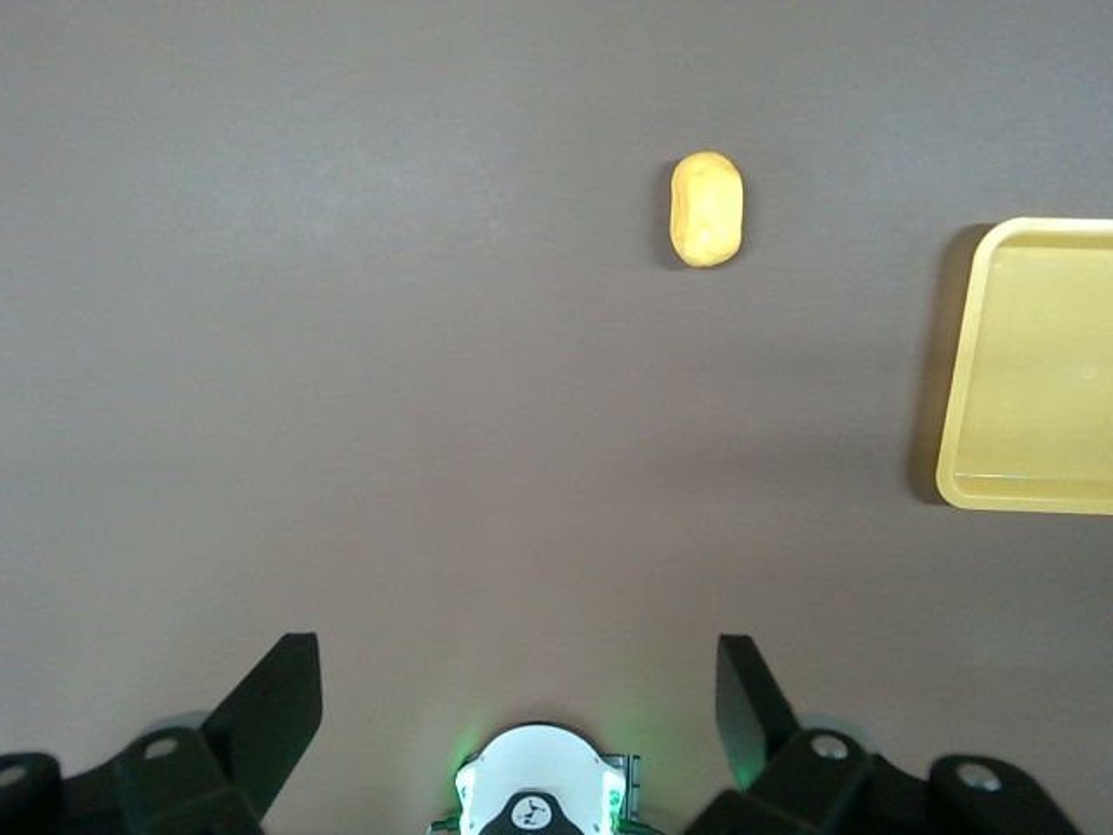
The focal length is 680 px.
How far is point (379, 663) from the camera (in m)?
0.726
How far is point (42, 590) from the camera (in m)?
0.730
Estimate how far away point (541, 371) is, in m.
0.639
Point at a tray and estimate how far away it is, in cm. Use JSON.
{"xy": [1026, 444], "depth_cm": 63.1}
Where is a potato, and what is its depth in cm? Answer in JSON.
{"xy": [705, 225], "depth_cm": 55.1}
